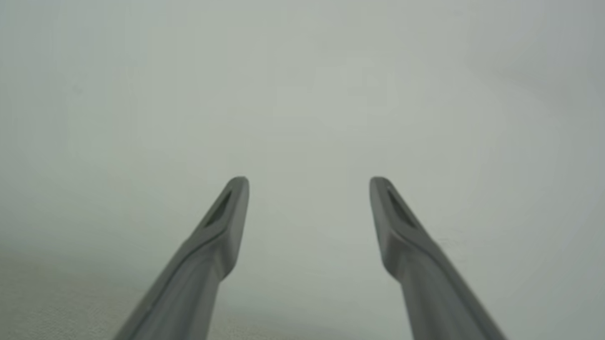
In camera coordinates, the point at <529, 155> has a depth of 21.4 inches.
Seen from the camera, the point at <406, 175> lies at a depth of 22.3 inches.
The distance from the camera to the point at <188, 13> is 20.9 inches.
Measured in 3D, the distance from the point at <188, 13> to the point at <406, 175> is 19.2 inches.
